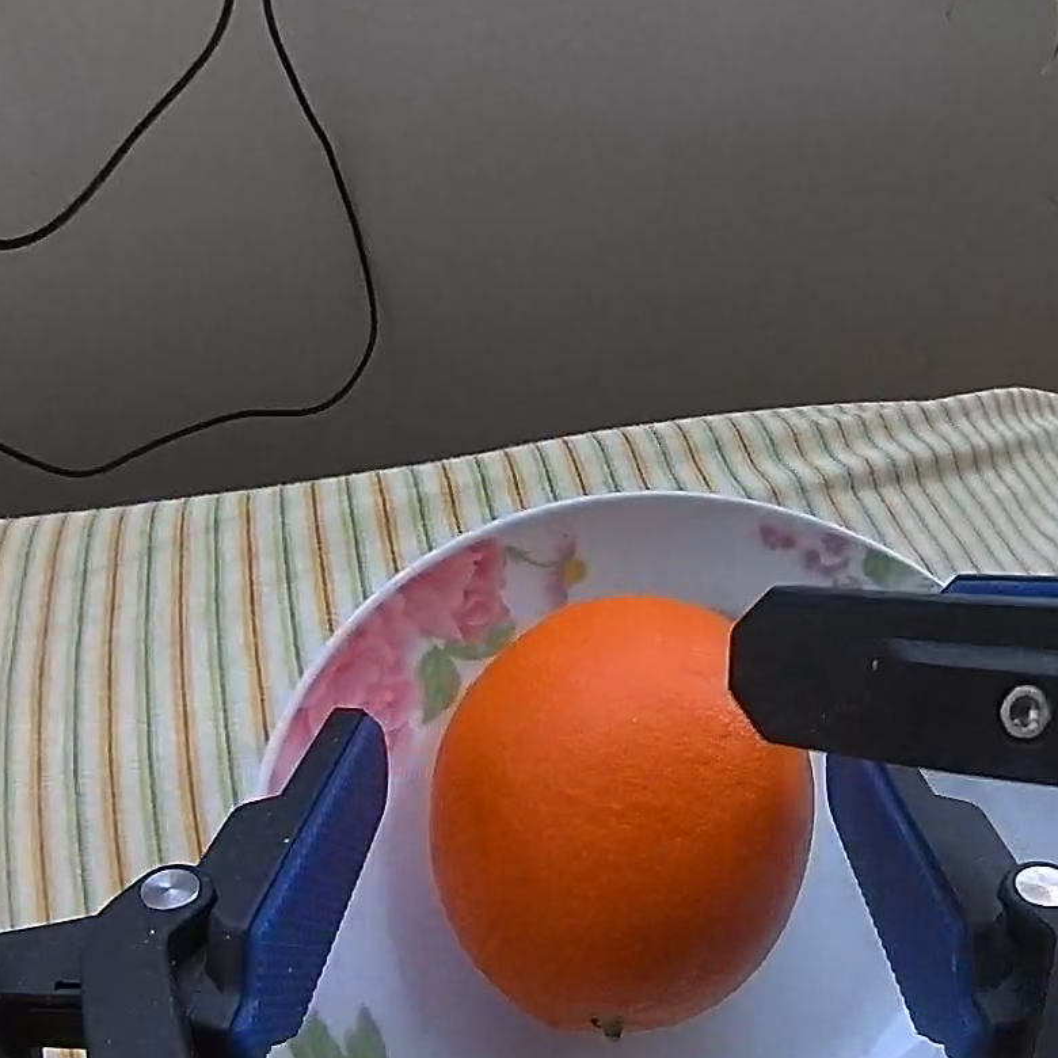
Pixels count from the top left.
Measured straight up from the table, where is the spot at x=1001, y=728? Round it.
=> 11 cm.
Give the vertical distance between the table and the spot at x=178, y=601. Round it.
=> 0 cm.
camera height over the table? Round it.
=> 17 cm.
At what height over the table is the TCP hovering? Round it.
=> 5 cm.
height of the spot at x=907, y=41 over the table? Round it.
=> 9 cm.
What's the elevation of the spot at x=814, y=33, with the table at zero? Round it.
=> 8 cm.
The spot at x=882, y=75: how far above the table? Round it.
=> 6 cm.
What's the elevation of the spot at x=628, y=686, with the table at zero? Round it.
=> 7 cm.
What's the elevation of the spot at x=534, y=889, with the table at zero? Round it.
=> 6 cm.
